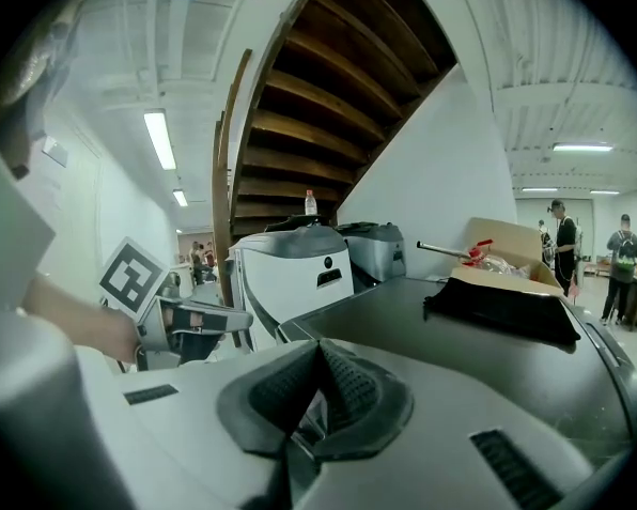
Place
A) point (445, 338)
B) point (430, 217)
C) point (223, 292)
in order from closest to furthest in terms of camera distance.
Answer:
point (445, 338), point (430, 217), point (223, 292)

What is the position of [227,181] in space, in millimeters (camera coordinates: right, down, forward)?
(-866, -701, 1351)

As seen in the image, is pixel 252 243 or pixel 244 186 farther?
pixel 244 186

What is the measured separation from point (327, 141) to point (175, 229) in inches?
168.54

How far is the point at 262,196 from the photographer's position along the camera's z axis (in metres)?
1.41

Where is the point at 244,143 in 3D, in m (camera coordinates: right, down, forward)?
(-0.489, -0.729, 0.894)

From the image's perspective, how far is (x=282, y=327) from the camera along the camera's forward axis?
316 millimetres

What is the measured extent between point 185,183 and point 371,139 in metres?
3.54

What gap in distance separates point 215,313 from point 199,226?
467.0 cm

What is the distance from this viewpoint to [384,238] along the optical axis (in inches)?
42.33

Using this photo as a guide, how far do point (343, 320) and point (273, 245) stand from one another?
1.339 ft

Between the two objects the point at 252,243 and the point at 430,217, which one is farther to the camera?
the point at 430,217

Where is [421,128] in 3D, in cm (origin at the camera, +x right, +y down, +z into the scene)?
(88.5, -110.7, 105.1)

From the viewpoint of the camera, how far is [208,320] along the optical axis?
0.16m

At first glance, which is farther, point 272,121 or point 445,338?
point 272,121

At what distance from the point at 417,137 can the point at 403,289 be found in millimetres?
1433

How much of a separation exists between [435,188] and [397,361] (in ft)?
5.00

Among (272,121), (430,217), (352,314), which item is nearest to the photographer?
(352,314)

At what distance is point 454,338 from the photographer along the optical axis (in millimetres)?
203

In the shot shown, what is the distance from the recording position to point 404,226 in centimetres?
138.5

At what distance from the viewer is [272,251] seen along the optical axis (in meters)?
0.61

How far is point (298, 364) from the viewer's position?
0.275 ft

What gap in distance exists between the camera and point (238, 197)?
4.333 ft
